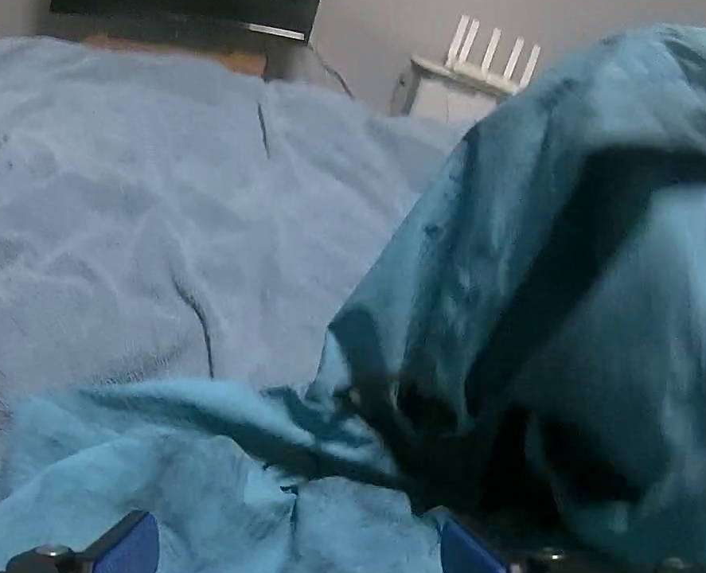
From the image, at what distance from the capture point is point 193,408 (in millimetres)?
297

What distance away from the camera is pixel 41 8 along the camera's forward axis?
174.7 centimetres

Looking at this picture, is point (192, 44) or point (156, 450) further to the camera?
point (192, 44)

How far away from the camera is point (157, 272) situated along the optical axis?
0.446 meters

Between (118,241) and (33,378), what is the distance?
0.171 meters

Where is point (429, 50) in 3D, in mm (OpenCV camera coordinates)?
(277, -820, 1925)

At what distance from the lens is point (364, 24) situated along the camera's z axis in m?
1.878

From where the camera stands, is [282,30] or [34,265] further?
[282,30]

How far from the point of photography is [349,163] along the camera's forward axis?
2.323 ft

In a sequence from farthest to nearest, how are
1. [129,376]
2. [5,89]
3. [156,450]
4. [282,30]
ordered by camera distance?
[282,30] > [5,89] > [129,376] > [156,450]

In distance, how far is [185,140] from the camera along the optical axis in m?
0.671

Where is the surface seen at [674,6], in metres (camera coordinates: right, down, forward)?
(1.212, -1.085, 1.794)

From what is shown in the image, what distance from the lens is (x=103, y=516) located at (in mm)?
222

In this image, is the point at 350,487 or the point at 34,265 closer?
the point at 350,487

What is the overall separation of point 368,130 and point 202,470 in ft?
2.068

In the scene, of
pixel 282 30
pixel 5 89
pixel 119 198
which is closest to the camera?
pixel 119 198

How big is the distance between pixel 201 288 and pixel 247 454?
6.70 inches

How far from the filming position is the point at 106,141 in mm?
620

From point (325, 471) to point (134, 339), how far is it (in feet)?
0.548

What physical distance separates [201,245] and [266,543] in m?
0.286

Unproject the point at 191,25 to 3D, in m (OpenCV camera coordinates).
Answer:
(-0.508, -0.896, 1.806)

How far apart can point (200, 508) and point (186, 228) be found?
30.5 cm

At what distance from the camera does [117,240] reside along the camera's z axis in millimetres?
467
